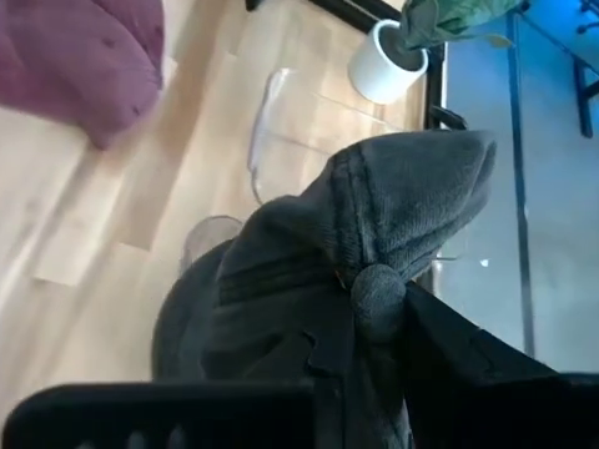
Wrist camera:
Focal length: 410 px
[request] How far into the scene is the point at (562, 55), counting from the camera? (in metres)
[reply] 2.971 metres
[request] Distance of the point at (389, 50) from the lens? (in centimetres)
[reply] 56.8 centimetres
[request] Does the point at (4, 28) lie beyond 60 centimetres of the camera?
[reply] No
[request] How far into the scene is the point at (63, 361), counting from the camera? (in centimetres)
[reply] 34.9 centimetres
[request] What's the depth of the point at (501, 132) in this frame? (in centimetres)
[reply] 224.2 centimetres
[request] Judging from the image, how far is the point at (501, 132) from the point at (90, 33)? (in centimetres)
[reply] 233.4 centimetres
